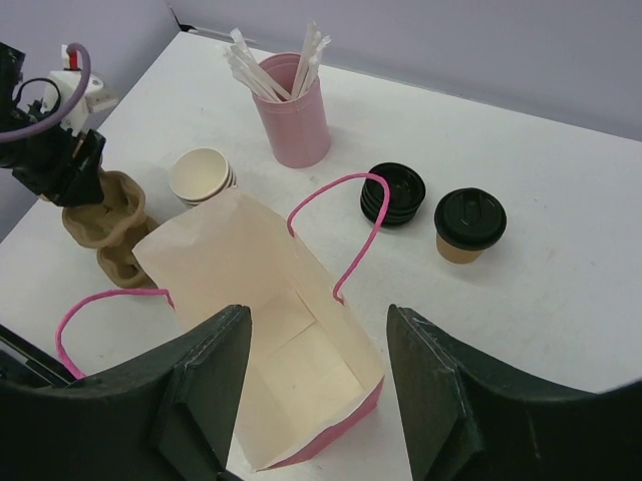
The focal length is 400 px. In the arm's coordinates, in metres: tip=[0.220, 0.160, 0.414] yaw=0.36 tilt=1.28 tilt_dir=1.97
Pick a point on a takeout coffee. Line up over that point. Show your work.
Takeout coffee: at (468, 225)
Spot straight below the gripper: (356, 374)
Offset right in the image ≈ 0.149 m
Offset up in the image ≈ 0.169 m
Image right, in the arm's axes = (cos(yaw), sin(yaw)) = (cos(0.36), sin(0.36)) = (0.936, 0.352)
Image up, in the arm's axes = (-sin(yaw), cos(yaw)) = (-0.352, 0.936)
Move = offset right × image right + offset up × image up = 0.149 × (0.936, 0.352) + 0.169 × (-0.352, 0.936) = (0.080, 0.211) m
New position = tip + move = (0.220, 0.160) + (0.080, 0.211) = (0.300, 0.371) m
Length of the move = √(0.080² + 0.211²) = 0.226 m
Lined up to begin with (within 0.02 m)? 0.226 ≥ 0.02, so no
